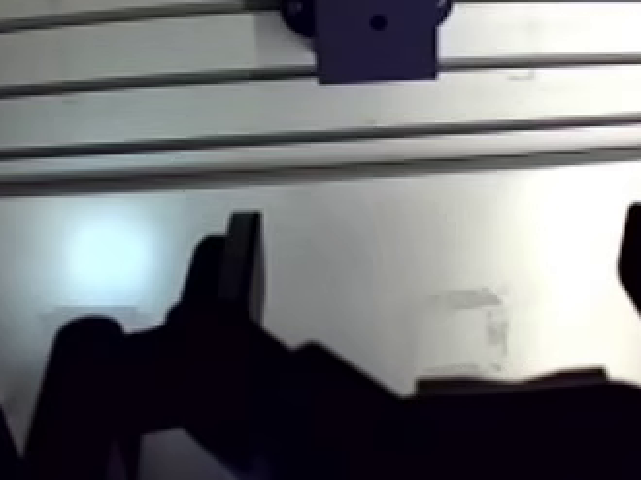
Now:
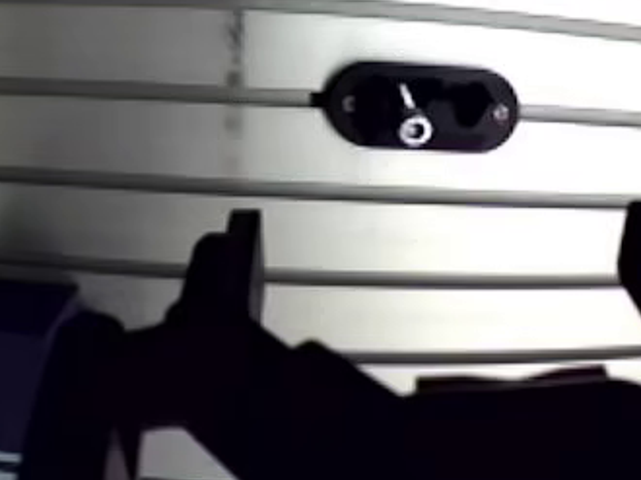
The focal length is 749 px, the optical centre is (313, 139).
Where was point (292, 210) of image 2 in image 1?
out of view
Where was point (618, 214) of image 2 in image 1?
out of view
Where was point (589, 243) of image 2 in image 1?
out of view
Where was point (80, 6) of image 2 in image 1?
out of view
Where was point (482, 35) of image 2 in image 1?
out of view
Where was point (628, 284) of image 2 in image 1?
on the gripper
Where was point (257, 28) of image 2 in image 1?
out of view
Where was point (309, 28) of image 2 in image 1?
out of view
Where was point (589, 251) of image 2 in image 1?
out of view
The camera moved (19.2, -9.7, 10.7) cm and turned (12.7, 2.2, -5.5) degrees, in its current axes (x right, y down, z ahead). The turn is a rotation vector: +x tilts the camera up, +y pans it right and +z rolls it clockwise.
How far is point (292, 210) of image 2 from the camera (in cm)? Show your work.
Same point in image 1: out of view, so can't triangulate
Estimated depth ≈ 40.6 cm
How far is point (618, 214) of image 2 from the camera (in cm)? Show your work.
Same point in image 1: out of view, so can't triangulate
Estimated depth ≈ 41.8 cm
